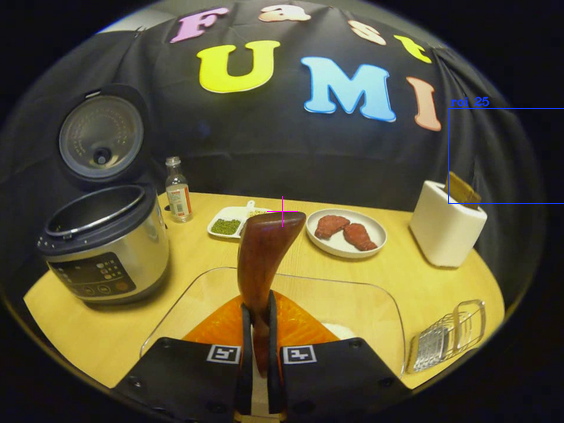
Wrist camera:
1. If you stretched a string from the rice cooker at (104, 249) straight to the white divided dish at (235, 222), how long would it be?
The distance is about 363 millimetres.
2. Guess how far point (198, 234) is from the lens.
It's about 448 millimetres away.
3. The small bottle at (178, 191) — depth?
442 millimetres or so.
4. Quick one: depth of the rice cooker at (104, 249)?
Roughly 146 millimetres from the viewpoint.
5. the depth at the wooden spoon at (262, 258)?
91 millimetres, roughly.
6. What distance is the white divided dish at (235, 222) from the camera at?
Close to 498 millimetres.
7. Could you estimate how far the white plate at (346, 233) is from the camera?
459 millimetres from the camera.
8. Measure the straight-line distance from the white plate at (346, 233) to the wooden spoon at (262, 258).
~409 millimetres
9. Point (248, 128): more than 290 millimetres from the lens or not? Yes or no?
Yes
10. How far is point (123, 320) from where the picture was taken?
172 millimetres, roughly.
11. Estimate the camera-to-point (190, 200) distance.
The camera is 667 millimetres from point (190, 200).
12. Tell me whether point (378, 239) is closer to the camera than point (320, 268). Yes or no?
No
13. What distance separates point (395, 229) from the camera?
Estimated at 509 millimetres.
